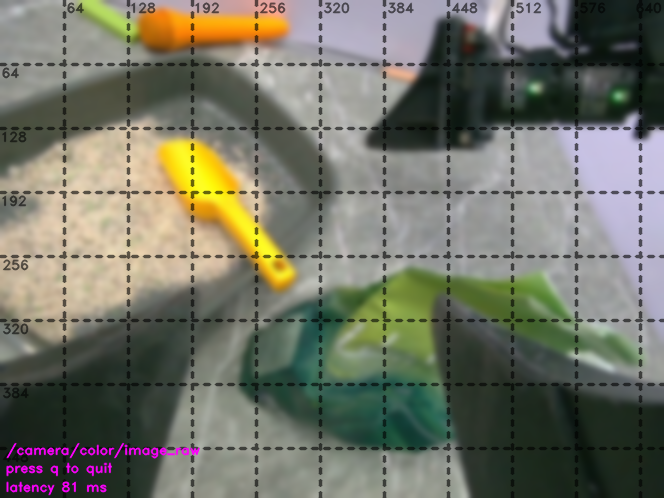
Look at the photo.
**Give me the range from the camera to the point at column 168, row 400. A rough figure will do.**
Somewhere near 122 mm.

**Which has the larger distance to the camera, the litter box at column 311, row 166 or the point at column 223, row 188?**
The litter box at column 311, row 166 is more distant.

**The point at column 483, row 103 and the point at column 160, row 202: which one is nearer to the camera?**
Going with the point at column 483, row 103.

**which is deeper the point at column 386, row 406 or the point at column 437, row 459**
The point at column 437, row 459 is further.

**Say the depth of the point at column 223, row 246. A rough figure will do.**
446 mm.

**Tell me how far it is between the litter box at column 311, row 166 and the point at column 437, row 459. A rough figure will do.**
It comes to 362 mm.

